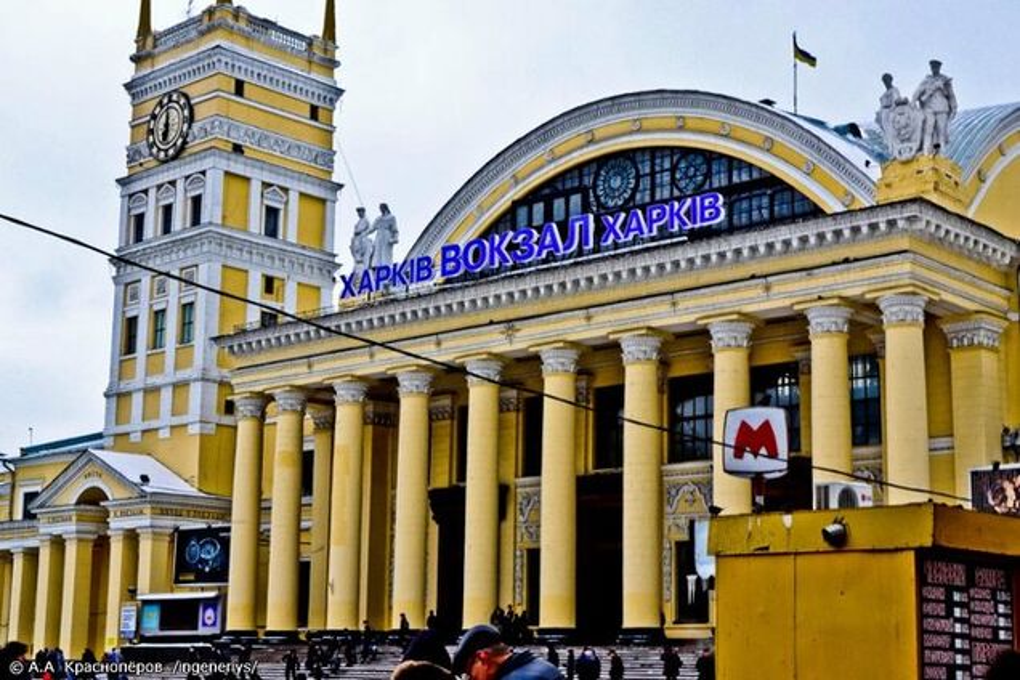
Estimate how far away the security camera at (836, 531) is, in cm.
1558.6
